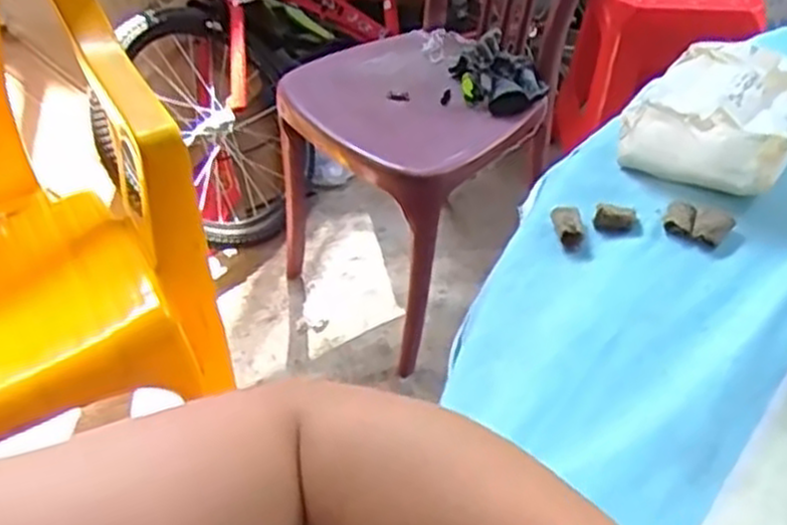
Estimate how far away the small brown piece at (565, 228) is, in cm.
46.6
